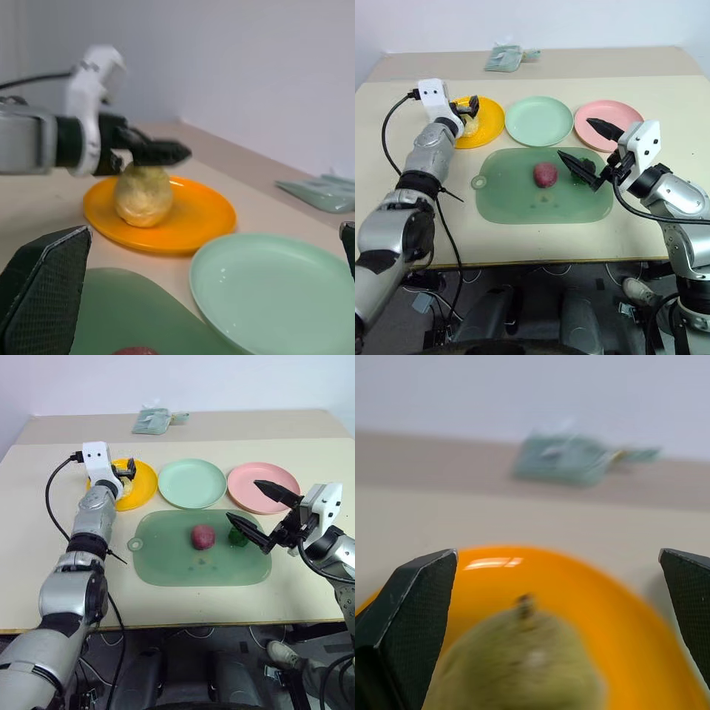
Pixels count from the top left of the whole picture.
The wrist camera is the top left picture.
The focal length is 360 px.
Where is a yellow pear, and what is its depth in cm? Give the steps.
Pixel: (144, 195)
Edge pixels: (139, 226), (149, 165)
Apparent span = √((149 - 139)² + (226 - 165)²) = 62 px
Real span ≈ 7.3 cm
Depth = focal length · real span / apparent span = 360 · 7.3 / 62 = 42.4 cm
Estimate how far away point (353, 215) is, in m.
0.58
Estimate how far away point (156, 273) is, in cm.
37.2
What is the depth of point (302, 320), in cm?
33.0
